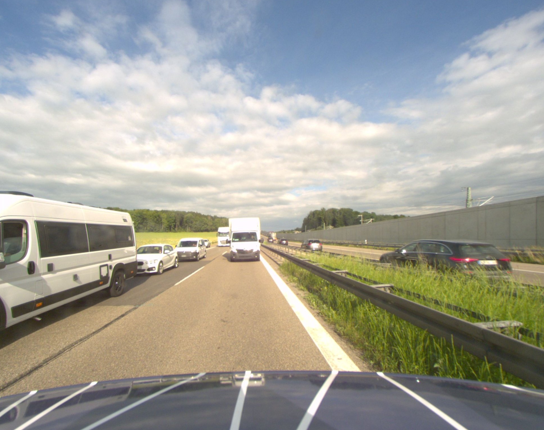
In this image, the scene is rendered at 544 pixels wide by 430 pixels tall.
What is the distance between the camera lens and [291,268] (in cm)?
1178

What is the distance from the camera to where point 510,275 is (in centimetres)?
463

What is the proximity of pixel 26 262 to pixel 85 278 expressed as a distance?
1.62 metres

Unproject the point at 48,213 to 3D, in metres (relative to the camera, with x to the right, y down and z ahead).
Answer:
(-4.34, -0.04, 4.60)

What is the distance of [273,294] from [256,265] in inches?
305

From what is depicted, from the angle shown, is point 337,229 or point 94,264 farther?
point 337,229

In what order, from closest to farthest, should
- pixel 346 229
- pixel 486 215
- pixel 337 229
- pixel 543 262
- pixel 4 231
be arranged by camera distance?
pixel 4 231
pixel 543 262
pixel 486 215
pixel 346 229
pixel 337 229

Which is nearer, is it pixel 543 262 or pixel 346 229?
pixel 543 262

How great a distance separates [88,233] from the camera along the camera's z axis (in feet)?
18.6

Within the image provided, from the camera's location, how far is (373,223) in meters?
52.5

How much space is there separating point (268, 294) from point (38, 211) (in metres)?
5.70

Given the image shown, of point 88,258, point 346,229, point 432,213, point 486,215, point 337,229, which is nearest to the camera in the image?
point 88,258

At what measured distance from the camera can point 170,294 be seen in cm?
759

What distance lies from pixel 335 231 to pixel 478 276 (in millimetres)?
67371

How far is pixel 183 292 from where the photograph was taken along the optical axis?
7.83m

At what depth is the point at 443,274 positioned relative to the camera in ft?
19.0

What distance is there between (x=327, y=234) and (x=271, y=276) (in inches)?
2640

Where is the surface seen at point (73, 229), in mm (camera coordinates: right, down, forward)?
(-4320, 320, 5162)

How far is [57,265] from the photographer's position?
14.8 feet

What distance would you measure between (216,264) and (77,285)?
11770 millimetres

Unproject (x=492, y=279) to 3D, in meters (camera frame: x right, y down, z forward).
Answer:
(3.66, 1.11, 4.58)

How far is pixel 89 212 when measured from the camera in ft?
22.8

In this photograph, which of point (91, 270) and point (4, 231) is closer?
point (4, 231)
